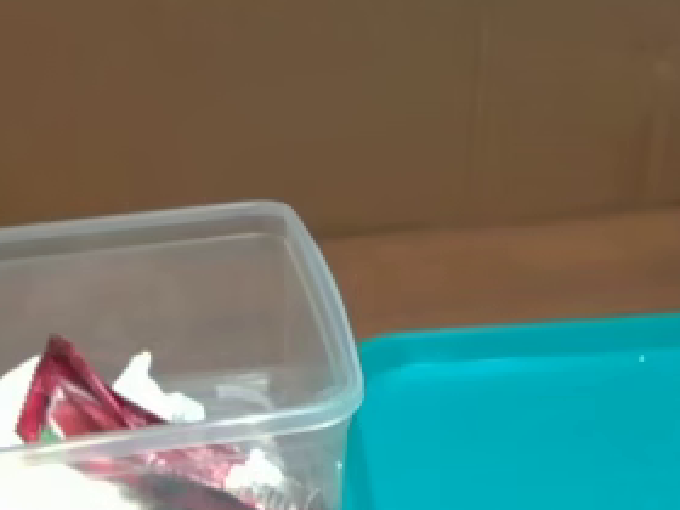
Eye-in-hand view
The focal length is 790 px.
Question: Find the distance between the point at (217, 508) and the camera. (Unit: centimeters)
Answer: 24.8 cm

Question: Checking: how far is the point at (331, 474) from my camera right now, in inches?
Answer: 10.1 in

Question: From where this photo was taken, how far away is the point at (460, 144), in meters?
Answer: 0.615 m

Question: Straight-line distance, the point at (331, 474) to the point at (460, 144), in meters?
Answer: 0.402 m

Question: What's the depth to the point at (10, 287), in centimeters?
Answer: 38.6 cm

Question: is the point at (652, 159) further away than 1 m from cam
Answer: nope

